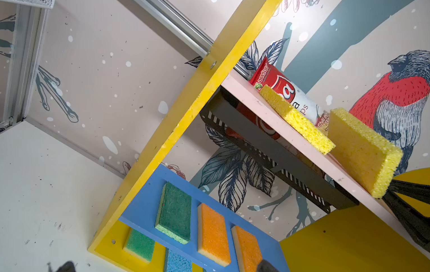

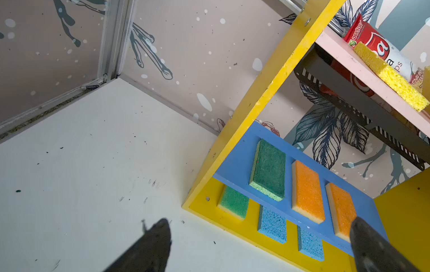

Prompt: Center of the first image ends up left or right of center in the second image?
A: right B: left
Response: A

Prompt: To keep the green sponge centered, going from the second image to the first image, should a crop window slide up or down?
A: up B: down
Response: B

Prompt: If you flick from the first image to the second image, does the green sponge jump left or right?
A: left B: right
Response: B

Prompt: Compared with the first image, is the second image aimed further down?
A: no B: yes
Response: B

